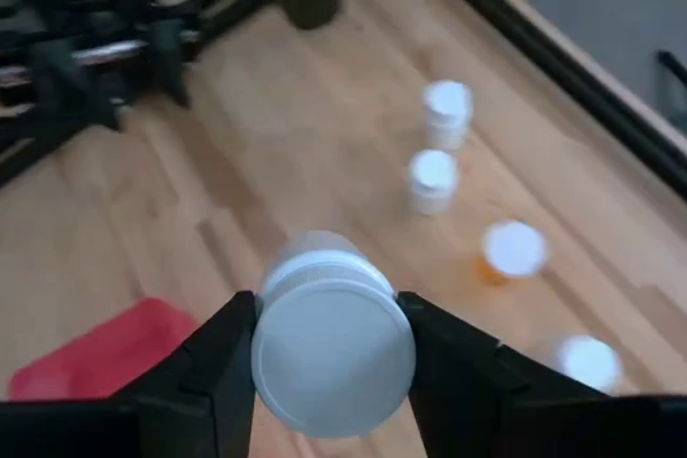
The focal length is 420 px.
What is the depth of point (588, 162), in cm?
40.5
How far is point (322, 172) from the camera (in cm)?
47.3
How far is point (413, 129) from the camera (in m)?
0.46
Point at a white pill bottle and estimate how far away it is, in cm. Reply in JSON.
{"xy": [327, 342], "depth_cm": 8.8}
